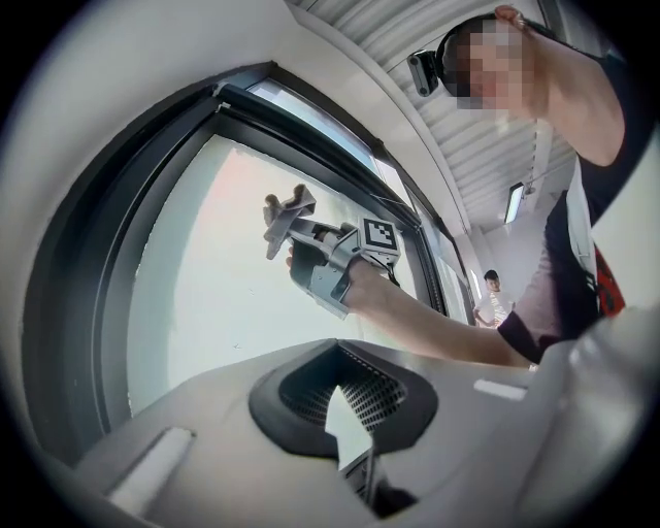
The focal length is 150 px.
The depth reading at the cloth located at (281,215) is 21 centimeters.
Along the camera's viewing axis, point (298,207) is 22 centimeters out.
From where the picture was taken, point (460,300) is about 140 centimeters away.
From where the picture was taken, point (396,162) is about 124 centimeters away.
